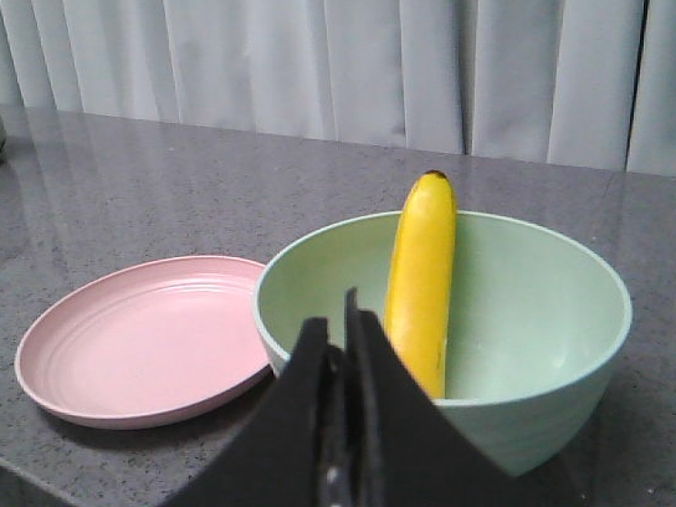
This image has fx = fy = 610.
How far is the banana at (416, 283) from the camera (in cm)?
38.0
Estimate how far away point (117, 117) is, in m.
1.164
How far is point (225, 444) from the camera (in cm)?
37.0
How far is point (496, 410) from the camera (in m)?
0.250
